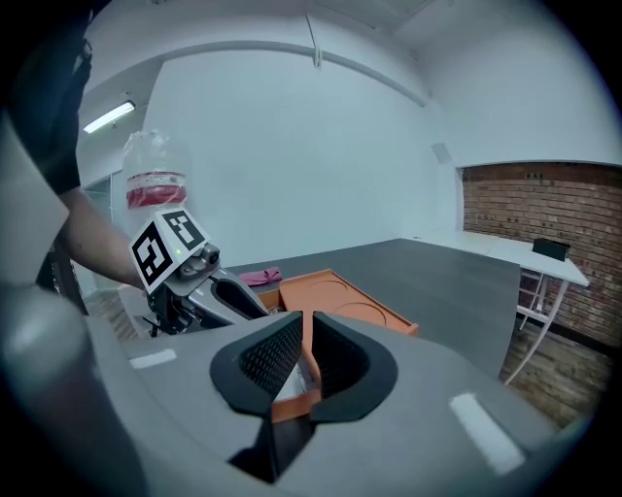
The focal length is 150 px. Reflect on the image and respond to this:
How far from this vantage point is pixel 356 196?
2.703ft

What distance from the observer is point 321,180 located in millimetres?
742

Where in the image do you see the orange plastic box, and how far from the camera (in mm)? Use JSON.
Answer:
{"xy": [335, 291], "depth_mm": 277}

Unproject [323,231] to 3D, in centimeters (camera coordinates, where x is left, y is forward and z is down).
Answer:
(-7.1, 79.5, -5.9)

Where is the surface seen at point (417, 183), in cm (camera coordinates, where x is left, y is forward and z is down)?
(-86.1, 98.4, -47.0)

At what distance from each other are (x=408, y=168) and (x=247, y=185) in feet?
3.702

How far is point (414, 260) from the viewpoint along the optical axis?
21.80 inches

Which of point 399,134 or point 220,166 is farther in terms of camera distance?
point 399,134

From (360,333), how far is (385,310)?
164mm

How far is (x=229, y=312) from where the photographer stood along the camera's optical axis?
5.70 inches

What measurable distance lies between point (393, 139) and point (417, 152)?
304mm

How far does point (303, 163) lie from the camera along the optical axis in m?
0.699

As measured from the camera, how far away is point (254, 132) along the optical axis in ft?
1.951

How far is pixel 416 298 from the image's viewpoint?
0.315 meters

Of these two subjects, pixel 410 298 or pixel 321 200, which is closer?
pixel 410 298

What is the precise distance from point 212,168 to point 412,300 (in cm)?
90.4

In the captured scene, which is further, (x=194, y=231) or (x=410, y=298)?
(x=410, y=298)

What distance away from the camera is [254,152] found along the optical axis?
61.7cm
